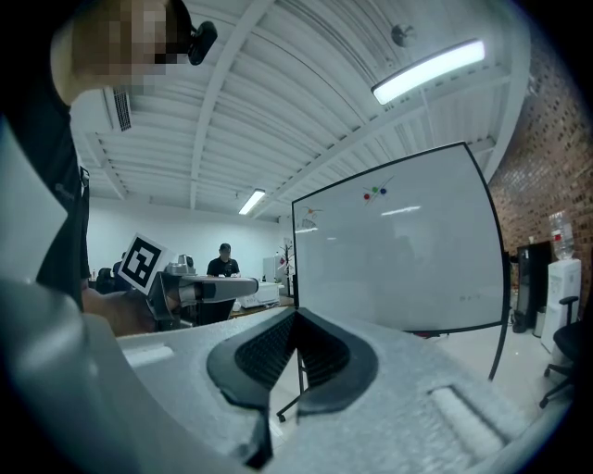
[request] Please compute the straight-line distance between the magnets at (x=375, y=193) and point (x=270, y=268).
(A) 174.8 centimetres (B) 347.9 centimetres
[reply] B
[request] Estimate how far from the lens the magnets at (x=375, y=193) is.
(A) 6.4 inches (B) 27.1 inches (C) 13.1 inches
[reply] B
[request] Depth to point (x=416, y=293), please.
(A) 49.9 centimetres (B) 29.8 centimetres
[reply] A
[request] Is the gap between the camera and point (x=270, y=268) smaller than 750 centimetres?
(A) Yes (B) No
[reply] A
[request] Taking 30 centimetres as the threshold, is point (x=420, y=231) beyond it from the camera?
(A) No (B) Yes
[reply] B
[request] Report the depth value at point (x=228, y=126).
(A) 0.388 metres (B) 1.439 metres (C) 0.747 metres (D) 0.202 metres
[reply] B
